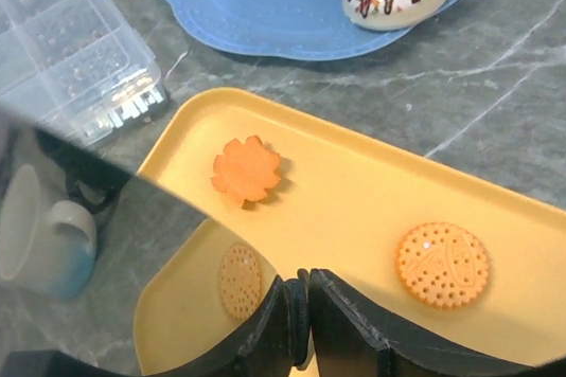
Quick check: the round biscuit wider than 2.2cm?
Answer: yes
